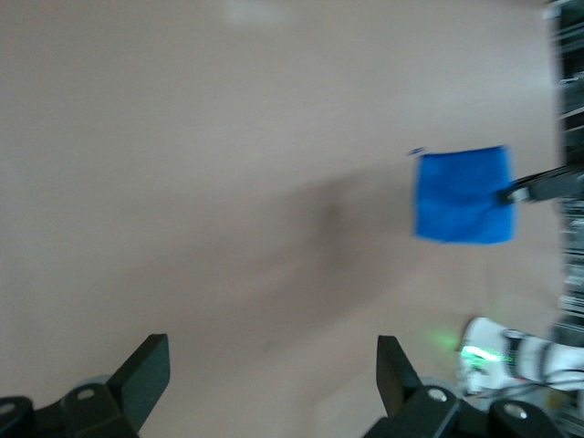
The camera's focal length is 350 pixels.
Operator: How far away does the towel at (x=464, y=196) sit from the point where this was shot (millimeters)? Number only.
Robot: 537
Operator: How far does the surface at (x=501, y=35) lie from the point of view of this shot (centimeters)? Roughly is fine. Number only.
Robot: 112
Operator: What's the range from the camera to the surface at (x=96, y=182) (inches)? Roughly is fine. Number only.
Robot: 20
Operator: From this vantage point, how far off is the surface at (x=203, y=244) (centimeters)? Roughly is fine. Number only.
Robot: 59
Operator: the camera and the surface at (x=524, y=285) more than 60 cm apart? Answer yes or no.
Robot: yes
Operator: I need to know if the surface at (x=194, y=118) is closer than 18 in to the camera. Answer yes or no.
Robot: no
